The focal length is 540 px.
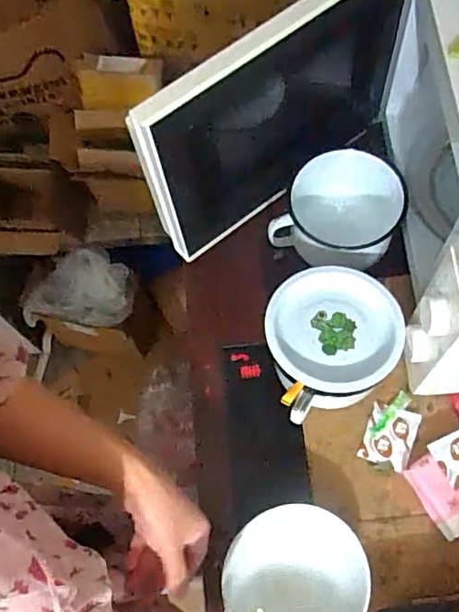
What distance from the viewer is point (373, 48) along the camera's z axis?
2.396 ft

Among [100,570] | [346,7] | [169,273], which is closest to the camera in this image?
[100,570]

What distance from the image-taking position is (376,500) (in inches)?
23.70

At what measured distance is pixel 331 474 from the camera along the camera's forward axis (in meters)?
0.620

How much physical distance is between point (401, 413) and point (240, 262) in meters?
0.730

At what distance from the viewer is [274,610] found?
51.4 centimetres

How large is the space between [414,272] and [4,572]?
630mm

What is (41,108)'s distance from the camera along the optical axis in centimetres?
102.7

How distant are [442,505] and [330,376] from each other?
0.191 metres

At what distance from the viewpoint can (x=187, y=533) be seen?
0.493 meters

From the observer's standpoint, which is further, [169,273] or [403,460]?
[169,273]

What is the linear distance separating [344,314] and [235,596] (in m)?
0.328

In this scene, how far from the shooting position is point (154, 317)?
142.9cm

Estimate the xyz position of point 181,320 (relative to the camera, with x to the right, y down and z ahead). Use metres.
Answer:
(-0.117, 0.049, 1.416)

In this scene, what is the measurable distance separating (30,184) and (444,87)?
2.361 feet

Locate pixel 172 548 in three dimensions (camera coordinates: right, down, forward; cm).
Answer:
(-5.1, 22.4, 47.9)

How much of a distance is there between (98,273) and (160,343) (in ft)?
0.954

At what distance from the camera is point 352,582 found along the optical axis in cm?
51.7

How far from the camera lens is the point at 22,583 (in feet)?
0.684

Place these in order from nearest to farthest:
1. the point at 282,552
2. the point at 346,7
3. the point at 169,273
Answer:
the point at 282,552
the point at 346,7
the point at 169,273

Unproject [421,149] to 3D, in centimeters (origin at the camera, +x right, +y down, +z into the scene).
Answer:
(27.0, -21.0, 77.1)

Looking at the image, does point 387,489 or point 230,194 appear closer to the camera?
point 387,489

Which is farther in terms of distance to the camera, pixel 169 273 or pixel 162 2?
pixel 169 273
